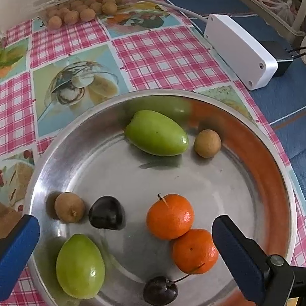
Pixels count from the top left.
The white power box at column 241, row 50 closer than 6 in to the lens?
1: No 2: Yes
1: No
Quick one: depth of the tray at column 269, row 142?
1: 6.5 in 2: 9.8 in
1: 6.5 in
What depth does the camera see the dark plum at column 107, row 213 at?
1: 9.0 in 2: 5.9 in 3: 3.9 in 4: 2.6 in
2: 5.9 in
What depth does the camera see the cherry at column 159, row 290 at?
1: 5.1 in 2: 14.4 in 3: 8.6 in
1: 5.1 in
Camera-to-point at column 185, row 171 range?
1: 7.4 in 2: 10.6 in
1: 7.4 in
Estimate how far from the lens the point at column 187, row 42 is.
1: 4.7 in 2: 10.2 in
2: 10.2 in
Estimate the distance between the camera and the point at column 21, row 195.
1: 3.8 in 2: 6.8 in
2: 6.8 in
